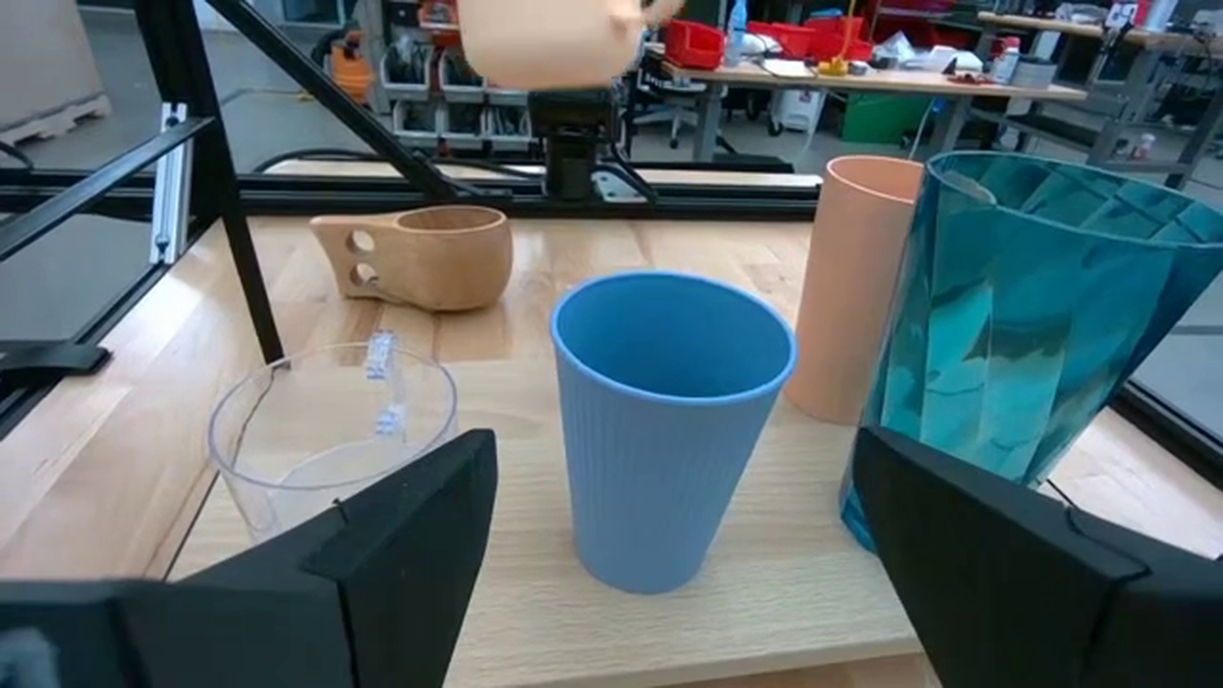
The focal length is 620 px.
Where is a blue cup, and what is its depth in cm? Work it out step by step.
Position in the image: (673, 343)
Endpoints: (577, 548), (701, 279)
Apparent span = √((701 - 577)² + (548 - 279)²) = 296 px
Physical span ≈ 11.7 cm
Depth = focal length · physical span / apparent span = 620 · 11.7 / 296 = 24.5 cm
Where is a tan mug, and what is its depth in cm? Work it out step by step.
Position in the image: (427, 258)
Endpoints: (329, 258), (511, 258)
Apparent span = 511 - 329 = 182 px
Physical span ≈ 14.3 cm
Depth = focal length · physical span / apparent span = 620 · 14.3 / 182 = 48.7 cm
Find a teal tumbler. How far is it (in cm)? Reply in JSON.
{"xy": [1063, 255], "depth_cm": 17.1}
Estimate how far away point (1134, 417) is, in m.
0.43
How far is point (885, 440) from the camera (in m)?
0.10
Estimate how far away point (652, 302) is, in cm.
24.4
